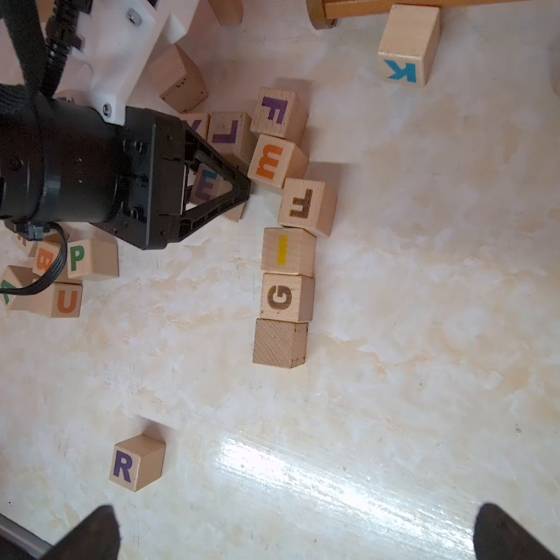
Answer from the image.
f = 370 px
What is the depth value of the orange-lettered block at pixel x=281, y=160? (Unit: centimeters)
25.3 cm

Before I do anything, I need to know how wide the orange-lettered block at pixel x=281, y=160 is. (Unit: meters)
0.038 m

